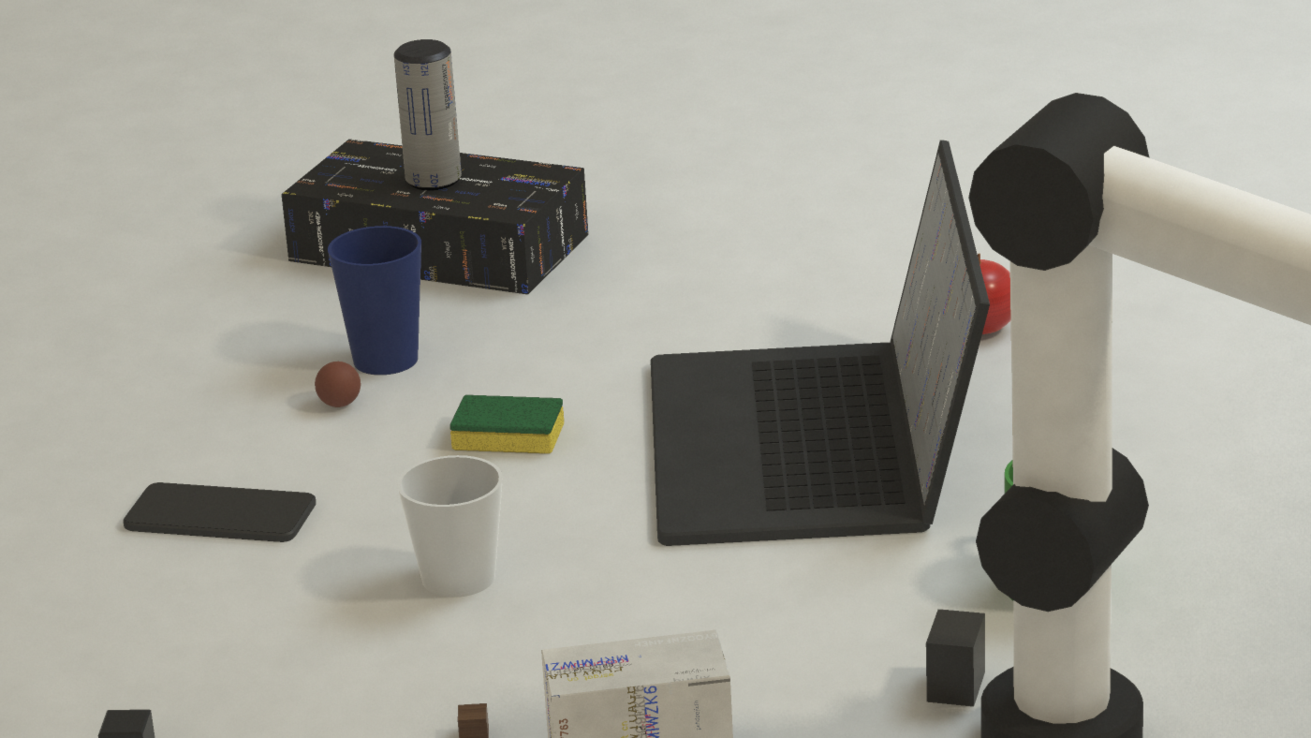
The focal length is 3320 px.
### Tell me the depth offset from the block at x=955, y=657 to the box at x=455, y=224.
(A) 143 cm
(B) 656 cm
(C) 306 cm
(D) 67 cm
D

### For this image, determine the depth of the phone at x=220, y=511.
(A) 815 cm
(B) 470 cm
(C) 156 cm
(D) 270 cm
D

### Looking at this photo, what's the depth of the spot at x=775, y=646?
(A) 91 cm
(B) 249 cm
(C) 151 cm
B

